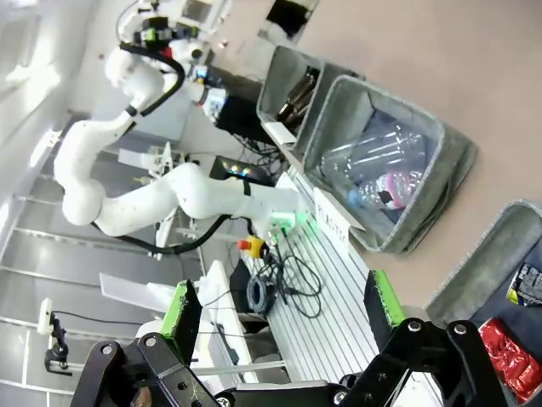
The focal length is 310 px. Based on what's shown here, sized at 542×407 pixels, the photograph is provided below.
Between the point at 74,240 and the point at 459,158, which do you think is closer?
the point at 459,158

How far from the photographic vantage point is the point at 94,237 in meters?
3.233

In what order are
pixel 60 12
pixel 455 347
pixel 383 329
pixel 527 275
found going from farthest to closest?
pixel 60 12 > pixel 527 275 > pixel 383 329 > pixel 455 347

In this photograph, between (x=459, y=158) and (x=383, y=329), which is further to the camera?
(x=459, y=158)

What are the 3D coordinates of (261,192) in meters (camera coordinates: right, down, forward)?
(-0.030, -0.034, 0.989)

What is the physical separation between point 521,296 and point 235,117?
1.768 m

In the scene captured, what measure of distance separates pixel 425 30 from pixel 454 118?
8.46 inches

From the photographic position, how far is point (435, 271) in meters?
0.431

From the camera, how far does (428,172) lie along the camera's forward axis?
0.368 meters

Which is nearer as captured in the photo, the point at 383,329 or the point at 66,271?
the point at 383,329

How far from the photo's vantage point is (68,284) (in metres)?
2.698

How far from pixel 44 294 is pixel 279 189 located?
2.928 m

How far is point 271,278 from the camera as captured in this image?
1033mm

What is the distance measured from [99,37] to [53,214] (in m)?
3.277

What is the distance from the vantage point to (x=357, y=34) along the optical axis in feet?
2.219

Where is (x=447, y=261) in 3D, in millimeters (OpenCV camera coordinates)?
(270, 88, 414)

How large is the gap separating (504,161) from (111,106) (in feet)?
19.737

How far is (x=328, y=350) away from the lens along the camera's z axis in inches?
30.04

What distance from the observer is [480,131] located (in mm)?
393

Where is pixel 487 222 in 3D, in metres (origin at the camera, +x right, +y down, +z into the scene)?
(0.310, 0.026, 0.368)

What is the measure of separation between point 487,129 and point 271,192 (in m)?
0.706

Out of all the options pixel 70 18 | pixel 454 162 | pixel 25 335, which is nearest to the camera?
pixel 454 162

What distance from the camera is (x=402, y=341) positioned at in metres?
0.095
